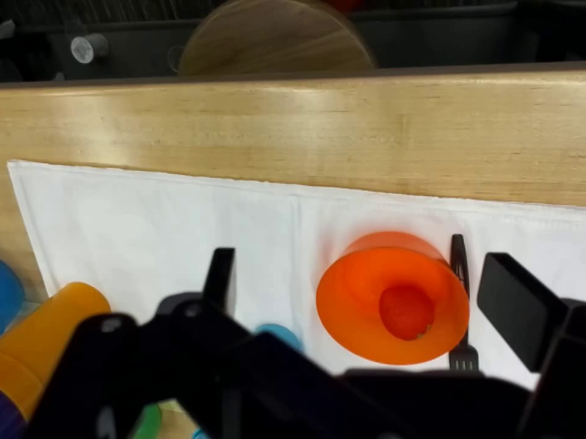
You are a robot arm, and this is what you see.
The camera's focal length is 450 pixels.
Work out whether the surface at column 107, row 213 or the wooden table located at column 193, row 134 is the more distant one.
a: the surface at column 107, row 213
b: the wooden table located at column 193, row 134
a
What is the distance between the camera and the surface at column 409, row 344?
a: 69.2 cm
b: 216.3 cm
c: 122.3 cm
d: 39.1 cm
d
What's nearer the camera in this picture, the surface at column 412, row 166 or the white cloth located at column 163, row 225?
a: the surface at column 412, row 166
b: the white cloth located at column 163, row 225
a
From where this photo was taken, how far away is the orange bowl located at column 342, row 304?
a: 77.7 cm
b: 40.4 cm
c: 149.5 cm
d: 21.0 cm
b
